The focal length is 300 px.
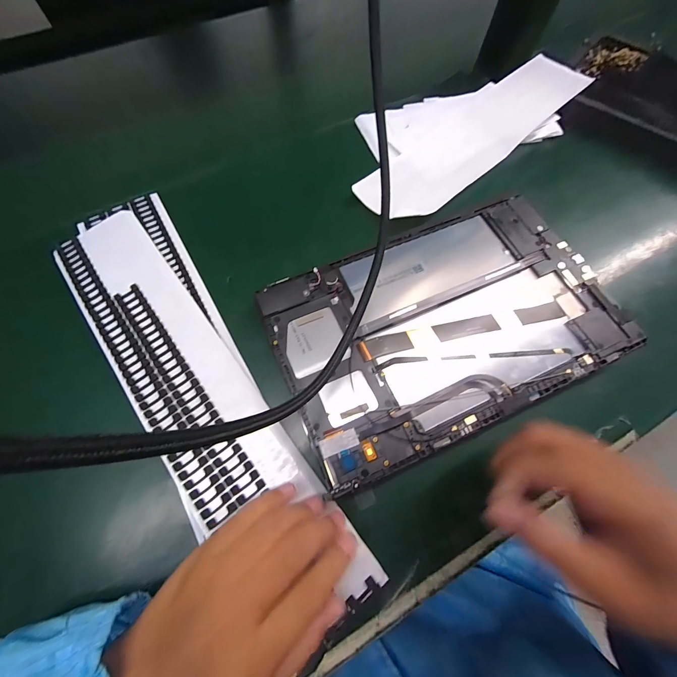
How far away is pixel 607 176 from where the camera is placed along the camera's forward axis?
1.088ft

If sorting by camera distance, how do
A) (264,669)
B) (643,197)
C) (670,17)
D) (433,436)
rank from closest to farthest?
(264,669) → (433,436) → (643,197) → (670,17)

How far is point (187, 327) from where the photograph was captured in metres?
0.23

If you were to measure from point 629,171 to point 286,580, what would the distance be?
47.4cm

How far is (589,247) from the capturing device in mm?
362

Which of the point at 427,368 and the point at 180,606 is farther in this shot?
the point at 427,368

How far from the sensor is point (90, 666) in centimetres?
12.7

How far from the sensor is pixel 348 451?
0.605ft

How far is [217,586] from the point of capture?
134 mm

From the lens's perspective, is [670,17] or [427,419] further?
[670,17]

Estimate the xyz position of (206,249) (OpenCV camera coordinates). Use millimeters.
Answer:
(-119, -80, 272)

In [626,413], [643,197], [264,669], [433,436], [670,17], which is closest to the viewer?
[264,669]

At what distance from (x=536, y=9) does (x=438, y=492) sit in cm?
44.9

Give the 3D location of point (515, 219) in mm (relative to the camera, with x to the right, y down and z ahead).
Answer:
(145, -97, 247)

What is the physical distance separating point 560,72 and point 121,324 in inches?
20.10

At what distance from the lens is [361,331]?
209mm

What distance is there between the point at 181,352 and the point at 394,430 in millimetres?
161

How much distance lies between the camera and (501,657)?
0.18 m

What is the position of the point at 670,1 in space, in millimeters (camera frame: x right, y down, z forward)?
(790, -802, 720)

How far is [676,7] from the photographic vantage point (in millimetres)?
714

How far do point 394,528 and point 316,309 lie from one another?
0.507 ft

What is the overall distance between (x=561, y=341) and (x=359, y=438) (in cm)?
15.8

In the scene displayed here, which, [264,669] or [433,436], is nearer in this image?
[264,669]
